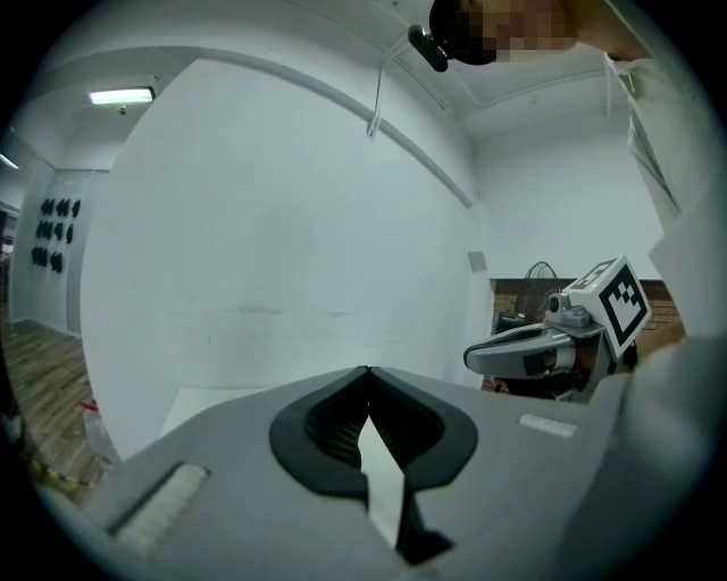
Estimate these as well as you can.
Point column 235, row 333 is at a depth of 17.7 in.
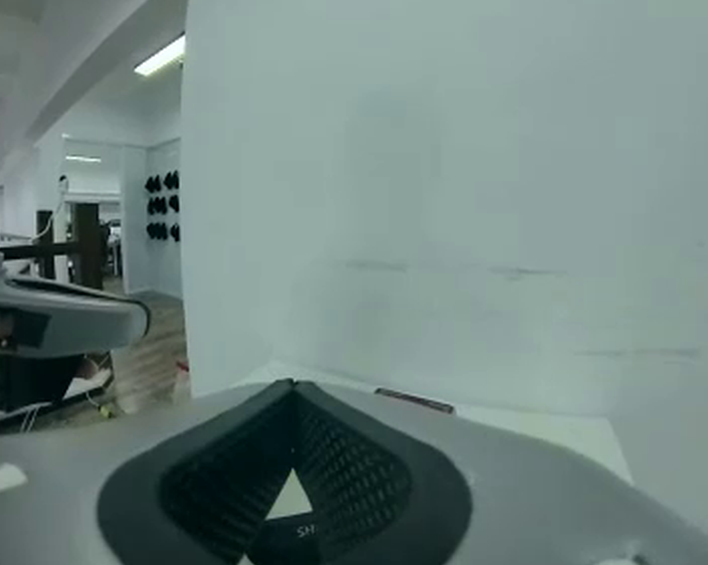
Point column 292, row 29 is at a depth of 23.9 in.
